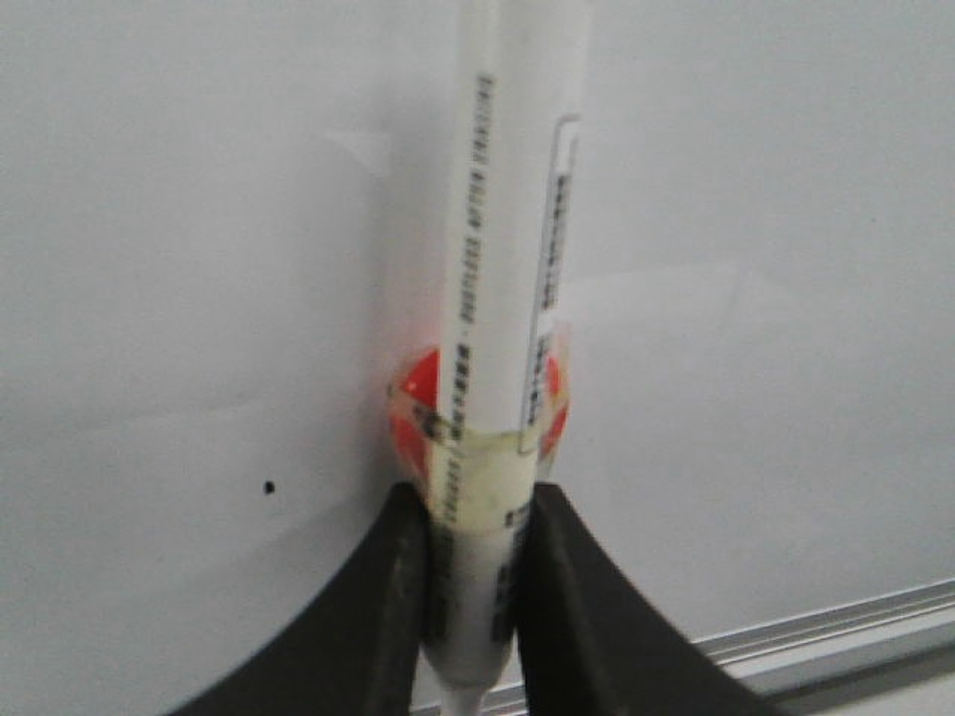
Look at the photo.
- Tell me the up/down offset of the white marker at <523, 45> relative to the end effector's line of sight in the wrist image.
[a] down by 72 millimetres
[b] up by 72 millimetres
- b
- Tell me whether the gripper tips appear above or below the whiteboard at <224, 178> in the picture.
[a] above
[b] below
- b
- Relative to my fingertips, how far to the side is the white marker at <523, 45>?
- right by 5 millimetres
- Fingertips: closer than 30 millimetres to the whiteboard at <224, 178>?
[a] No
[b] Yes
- a
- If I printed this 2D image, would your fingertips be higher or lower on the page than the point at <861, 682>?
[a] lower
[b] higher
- b
